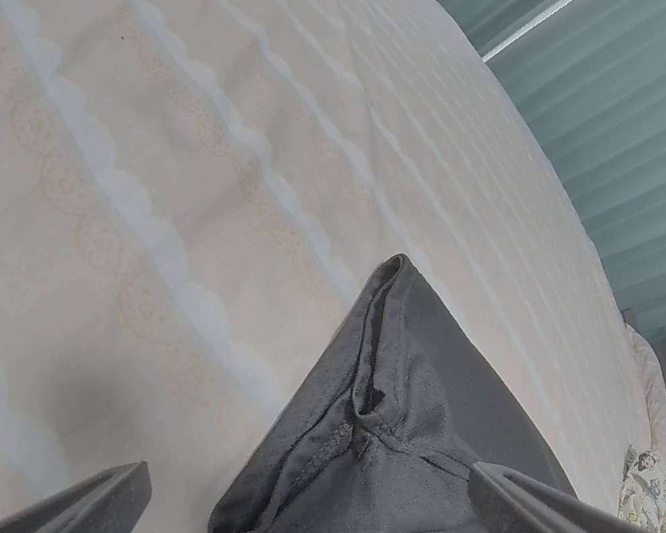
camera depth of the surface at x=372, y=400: 0.160 m
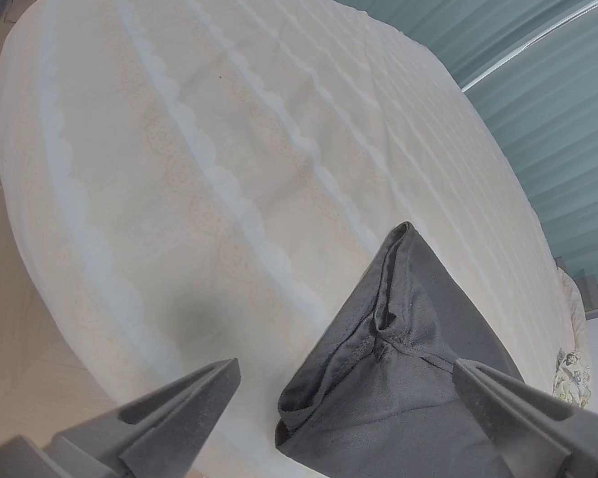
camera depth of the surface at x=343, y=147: 0.207 m
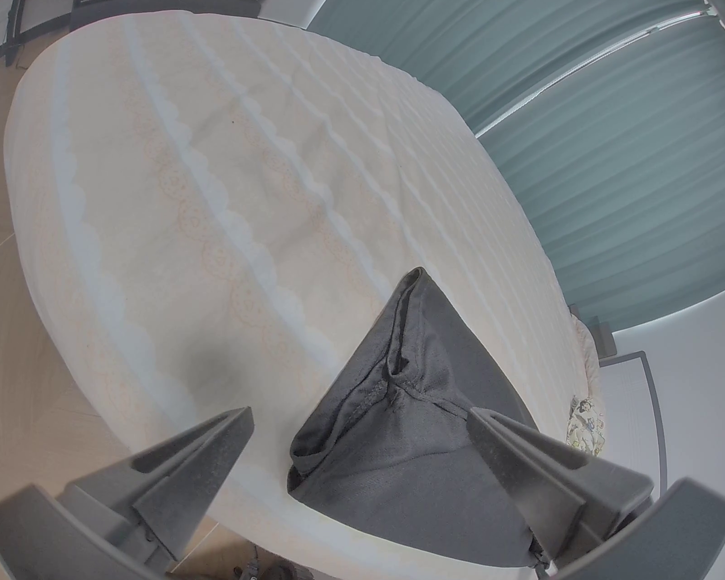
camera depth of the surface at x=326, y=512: 0.096 m
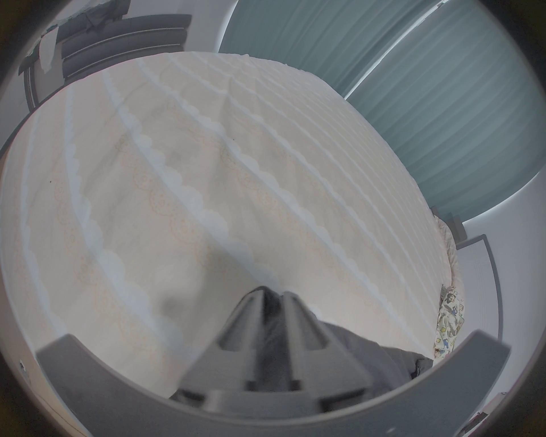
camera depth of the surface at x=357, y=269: 0.168 m
